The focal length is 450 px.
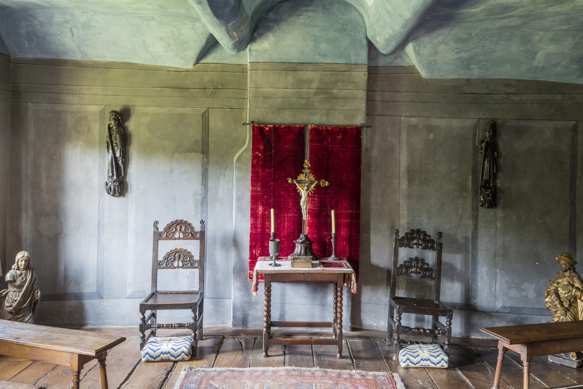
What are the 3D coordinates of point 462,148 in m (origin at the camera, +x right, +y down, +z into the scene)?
(1.94, -0.52, 5.09)

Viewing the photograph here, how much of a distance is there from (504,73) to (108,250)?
486cm

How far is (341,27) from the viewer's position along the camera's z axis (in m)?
4.97

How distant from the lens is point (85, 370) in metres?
4.05

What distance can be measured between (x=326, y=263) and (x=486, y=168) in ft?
6.85

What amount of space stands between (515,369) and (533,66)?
3.14 metres

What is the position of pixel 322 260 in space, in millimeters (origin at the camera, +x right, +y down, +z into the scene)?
(324, 686, 4735)

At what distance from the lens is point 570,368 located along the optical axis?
169 inches

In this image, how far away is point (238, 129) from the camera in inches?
203

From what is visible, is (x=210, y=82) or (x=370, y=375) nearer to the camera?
(x=370, y=375)

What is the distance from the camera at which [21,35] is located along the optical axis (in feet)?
16.1

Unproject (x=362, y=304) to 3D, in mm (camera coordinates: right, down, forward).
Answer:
(800, 1237, 5125)

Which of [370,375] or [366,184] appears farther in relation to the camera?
[366,184]

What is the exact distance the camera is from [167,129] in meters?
5.15

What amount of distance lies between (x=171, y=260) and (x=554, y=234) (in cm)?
422

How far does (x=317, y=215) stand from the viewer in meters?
5.03

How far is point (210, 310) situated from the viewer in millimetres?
5171

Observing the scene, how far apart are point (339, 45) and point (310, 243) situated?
2208 mm

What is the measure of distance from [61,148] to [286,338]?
327 cm

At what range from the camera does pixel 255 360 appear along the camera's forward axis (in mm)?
4298
